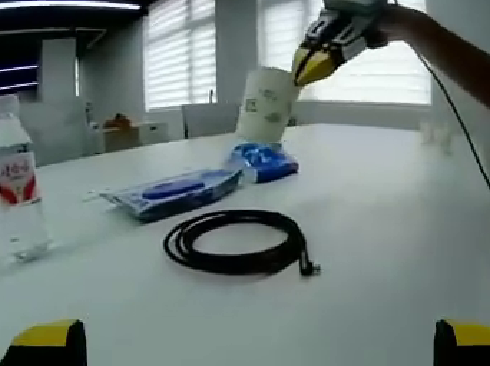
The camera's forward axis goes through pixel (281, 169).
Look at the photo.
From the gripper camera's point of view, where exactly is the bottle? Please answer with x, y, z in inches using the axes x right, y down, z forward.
(-10.0, -1.3, 8.5)

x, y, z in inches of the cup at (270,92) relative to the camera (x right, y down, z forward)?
(0.1, -4.0, 12.7)

